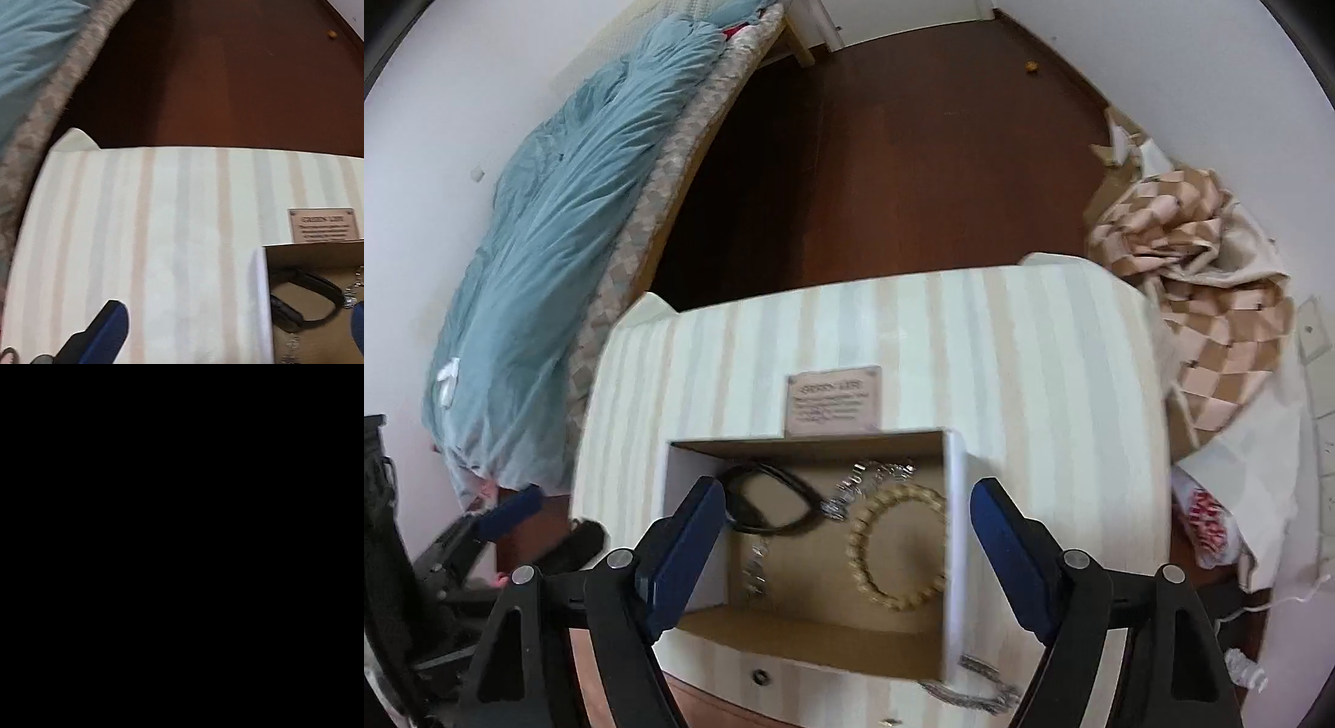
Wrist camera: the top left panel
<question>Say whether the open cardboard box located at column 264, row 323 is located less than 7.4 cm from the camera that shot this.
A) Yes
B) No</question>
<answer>B) No</answer>
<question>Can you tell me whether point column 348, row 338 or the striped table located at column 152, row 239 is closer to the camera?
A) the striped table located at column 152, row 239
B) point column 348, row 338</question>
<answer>B) point column 348, row 338</answer>
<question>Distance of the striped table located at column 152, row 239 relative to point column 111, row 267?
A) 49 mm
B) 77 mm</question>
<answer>A) 49 mm</answer>
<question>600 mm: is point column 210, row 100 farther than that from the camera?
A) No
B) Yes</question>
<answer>B) Yes</answer>
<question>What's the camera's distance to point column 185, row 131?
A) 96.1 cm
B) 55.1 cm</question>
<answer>A) 96.1 cm</answer>
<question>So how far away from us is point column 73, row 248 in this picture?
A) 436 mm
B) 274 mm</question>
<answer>B) 274 mm</answer>
